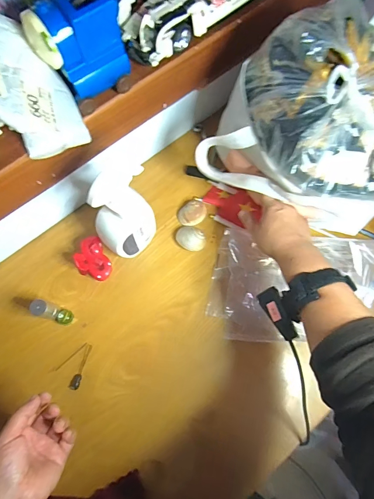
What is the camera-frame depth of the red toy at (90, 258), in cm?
55.9
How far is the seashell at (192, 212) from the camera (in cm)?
59.6
